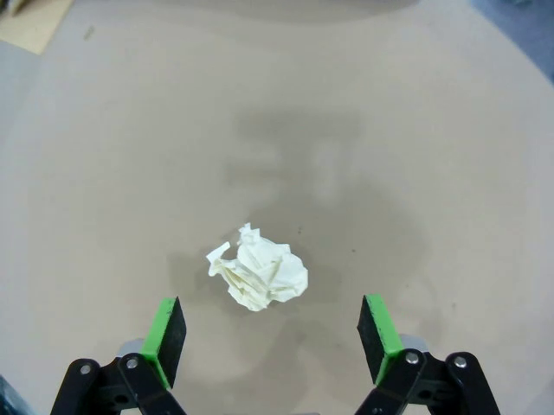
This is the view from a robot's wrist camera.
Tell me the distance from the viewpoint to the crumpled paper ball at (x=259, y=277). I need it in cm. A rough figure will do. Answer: Close to 18 cm.
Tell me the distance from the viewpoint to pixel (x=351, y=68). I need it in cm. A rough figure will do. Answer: Close to 19 cm.
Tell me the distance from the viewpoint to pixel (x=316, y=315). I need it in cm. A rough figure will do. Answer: Close to 21 cm.
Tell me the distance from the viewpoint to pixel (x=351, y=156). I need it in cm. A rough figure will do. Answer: Close to 19 cm.
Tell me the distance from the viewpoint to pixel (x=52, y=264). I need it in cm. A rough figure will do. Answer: Close to 22 cm.
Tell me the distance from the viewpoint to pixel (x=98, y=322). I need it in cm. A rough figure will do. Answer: Close to 22 cm.
